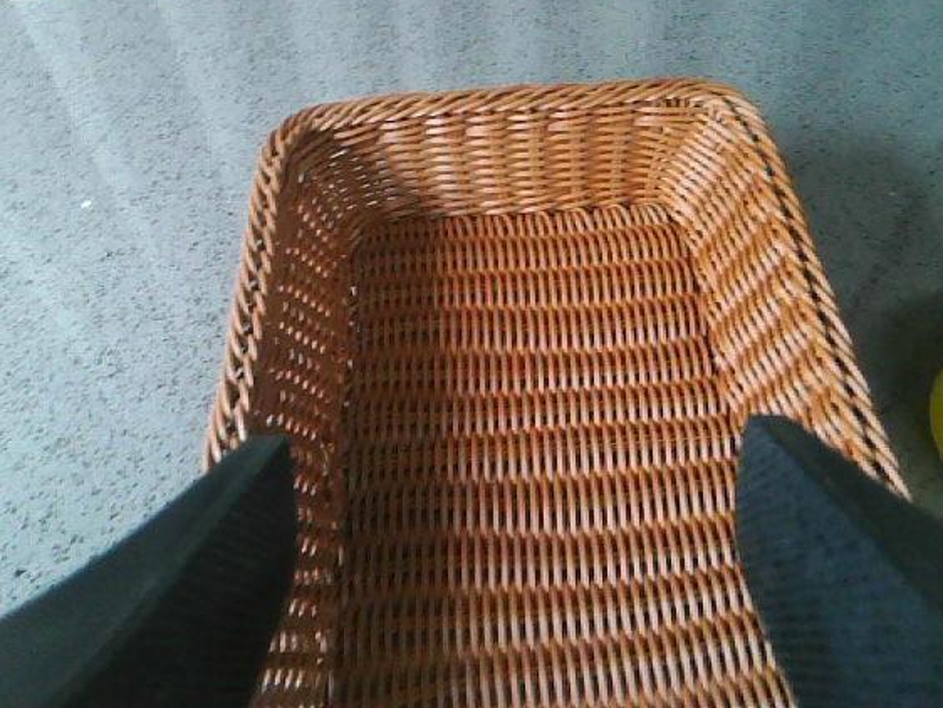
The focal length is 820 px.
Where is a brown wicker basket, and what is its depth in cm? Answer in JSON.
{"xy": [522, 306], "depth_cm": 40.2}
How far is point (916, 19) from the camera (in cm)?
56.8
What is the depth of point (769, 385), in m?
0.35
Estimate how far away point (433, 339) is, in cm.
39.0
